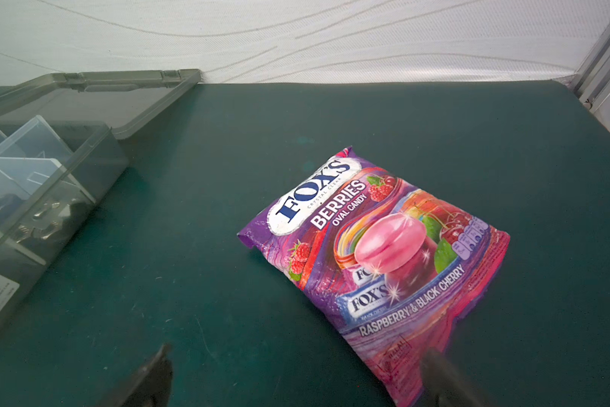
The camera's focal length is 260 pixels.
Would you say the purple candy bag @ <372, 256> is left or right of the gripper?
I'd say right.
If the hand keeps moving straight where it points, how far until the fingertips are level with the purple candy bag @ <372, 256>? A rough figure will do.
Still 7 cm.
